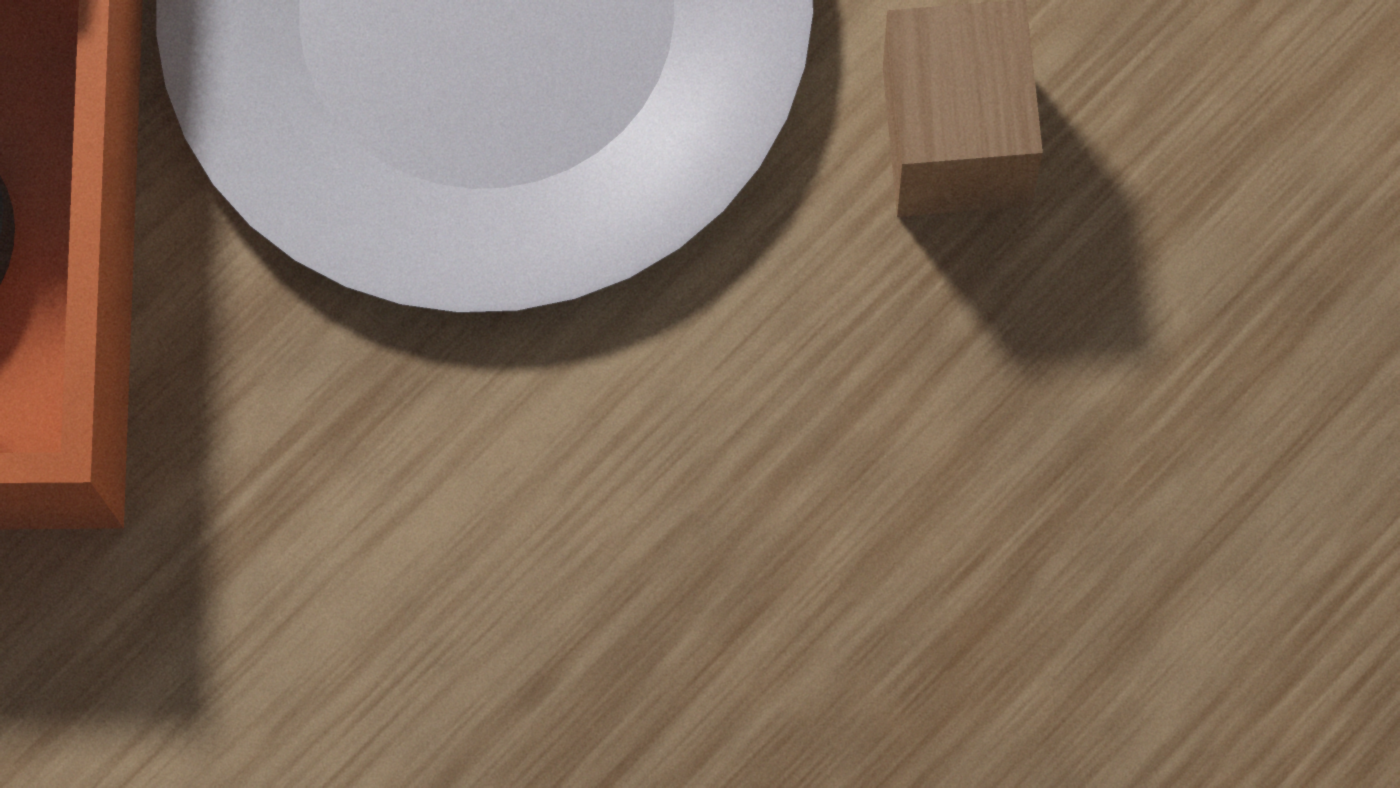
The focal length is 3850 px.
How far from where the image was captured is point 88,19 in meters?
1.47

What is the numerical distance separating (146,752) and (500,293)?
0.22 m

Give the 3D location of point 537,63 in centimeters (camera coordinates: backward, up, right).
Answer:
(-154.0, 13.2, -6.5)

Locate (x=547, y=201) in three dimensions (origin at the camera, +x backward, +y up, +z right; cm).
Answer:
(-152.1, 7.6, -6.0)

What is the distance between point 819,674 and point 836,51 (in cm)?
25.3

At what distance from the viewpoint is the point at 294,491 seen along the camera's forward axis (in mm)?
1500

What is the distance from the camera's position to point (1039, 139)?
146.3cm

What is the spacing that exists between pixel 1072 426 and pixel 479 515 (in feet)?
0.77

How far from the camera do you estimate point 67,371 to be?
1436 millimetres

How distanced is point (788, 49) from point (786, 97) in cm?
2.1

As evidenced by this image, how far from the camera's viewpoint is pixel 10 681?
1.48 m

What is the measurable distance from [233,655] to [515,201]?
210mm

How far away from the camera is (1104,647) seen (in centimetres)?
147.8

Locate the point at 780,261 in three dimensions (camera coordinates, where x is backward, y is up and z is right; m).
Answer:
(-1.521, 0.052, 0.032)

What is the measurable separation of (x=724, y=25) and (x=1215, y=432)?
9.95 inches

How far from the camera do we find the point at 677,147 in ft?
4.99

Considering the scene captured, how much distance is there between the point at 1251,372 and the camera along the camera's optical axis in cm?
150.5

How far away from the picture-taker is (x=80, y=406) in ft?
4.70
